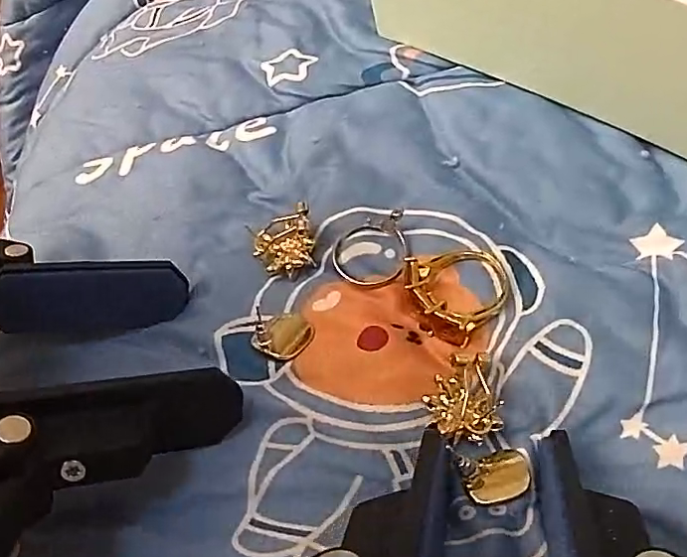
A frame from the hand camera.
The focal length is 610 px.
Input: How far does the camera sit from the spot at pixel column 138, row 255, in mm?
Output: ~175 mm
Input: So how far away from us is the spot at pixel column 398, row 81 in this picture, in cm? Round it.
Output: ~20 cm
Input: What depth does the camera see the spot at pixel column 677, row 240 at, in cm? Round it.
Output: ~14 cm
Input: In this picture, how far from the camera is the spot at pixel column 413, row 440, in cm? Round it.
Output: ~12 cm
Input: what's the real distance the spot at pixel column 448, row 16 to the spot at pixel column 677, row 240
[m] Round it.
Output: ~0.11 m
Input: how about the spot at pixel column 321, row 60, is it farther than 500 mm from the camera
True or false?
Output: false
